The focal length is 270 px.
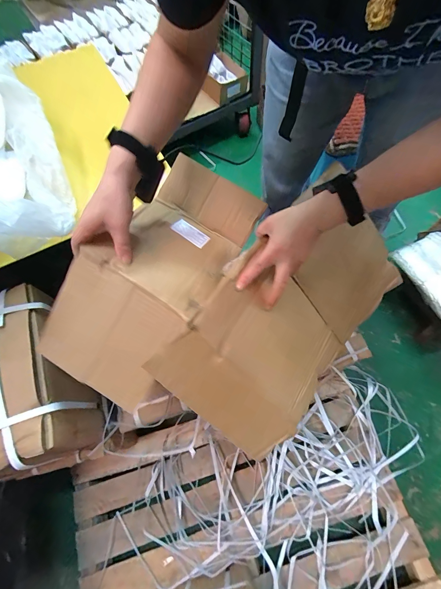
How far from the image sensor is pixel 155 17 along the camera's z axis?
1198 millimetres

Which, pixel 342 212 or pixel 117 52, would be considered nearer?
pixel 342 212

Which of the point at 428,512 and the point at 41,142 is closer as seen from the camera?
the point at 41,142

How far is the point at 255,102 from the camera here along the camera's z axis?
1.288 meters

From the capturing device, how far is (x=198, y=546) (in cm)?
67.9

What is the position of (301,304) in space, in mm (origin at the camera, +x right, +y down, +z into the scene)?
(153, 18, 505)

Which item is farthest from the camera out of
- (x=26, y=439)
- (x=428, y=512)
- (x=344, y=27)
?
(x=428, y=512)

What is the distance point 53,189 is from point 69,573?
0.972 metres

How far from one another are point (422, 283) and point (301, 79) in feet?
2.241

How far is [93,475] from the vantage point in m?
0.748

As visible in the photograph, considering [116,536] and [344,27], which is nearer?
[344,27]

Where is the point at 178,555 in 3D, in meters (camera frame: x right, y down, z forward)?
(-0.106, 0.660, 0.678)

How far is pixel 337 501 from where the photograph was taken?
697 millimetres

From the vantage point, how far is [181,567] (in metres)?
0.668

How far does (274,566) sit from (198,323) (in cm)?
67.3

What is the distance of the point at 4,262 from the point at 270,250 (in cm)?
47.3

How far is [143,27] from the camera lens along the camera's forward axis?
1.169 meters

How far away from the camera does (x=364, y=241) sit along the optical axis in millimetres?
528

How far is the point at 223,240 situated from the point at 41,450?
0.452m

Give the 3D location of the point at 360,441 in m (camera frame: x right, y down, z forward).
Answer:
(0.375, 0.393, 0.717)

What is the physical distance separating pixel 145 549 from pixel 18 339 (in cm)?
62.5

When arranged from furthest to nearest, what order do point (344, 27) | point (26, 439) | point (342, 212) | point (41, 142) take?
1. point (41, 142)
2. point (26, 439)
3. point (342, 212)
4. point (344, 27)

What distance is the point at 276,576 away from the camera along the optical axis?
0.623 metres
